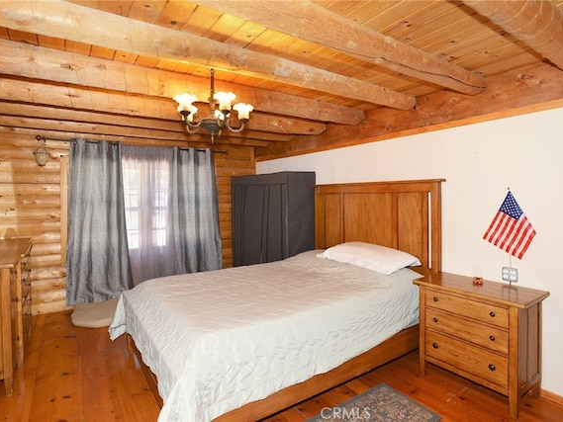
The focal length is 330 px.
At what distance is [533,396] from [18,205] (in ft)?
17.8

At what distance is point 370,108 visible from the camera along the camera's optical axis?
356cm

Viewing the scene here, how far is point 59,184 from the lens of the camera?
13.8 feet

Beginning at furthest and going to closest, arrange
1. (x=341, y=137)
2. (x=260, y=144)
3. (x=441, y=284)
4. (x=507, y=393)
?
(x=260, y=144) > (x=341, y=137) > (x=441, y=284) > (x=507, y=393)

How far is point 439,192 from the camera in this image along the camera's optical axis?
298cm

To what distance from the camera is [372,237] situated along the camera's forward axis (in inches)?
140

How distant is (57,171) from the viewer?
13.7 feet

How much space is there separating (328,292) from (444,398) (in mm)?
1084

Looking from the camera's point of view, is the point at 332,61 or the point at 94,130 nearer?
the point at 332,61

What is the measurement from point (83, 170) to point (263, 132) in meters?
2.37

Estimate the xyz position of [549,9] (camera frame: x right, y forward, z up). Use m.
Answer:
(1.27, 1.56, 0.95)

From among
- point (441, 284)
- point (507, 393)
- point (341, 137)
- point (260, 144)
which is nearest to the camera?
point (507, 393)

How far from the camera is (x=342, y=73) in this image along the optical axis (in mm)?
2564

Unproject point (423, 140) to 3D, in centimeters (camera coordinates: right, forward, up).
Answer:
(136, 314, 67)

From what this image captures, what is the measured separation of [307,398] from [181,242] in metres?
3.25

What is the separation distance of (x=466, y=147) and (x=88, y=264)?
452cm

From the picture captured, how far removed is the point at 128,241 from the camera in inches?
179

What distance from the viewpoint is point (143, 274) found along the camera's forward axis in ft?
15.3

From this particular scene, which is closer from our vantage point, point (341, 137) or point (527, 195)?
point (527, 195)

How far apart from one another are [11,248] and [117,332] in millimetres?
1249

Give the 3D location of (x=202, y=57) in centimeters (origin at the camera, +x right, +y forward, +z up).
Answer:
(-48, 200, 93)

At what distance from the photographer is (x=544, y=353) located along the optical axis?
2380 mm

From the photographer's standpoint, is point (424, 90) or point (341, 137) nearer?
point (424, 90)
